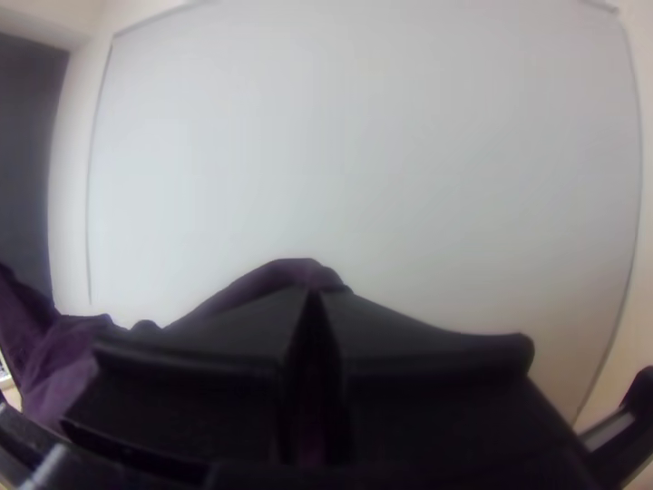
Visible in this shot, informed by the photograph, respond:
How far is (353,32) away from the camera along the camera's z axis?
25.18 inches

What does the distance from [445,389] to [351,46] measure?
31.02 inches

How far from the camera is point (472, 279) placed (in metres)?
0.627

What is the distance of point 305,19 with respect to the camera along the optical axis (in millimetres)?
672

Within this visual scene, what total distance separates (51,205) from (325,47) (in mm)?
1652

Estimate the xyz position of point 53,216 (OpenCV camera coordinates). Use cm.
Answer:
(-149.6, -10.0, 121.4)

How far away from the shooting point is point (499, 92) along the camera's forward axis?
0.557 metres

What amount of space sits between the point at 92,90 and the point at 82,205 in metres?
0.546

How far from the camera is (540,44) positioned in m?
0.496

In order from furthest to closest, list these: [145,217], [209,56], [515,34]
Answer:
[145,217], [209,56], [515,34]

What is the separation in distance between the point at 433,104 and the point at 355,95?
183 millimetres

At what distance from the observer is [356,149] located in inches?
26.65

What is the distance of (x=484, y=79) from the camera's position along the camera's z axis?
562 mm

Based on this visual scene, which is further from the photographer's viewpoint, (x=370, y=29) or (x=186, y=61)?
(x=186, y=61)

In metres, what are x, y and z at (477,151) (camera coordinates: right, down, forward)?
(0.328, -0.194, 0.594)

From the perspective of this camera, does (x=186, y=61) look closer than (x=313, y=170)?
No

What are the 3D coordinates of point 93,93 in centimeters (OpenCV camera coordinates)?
(-107.1, -65.7, 100.3)

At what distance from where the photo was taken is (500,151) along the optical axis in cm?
57.7

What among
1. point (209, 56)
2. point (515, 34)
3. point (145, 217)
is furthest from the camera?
point (145, 217)

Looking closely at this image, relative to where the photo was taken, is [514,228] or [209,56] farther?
[209,56]

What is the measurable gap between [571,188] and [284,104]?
28.60 inches

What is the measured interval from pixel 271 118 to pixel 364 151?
0.847 feet

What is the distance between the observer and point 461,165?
0.610 metres
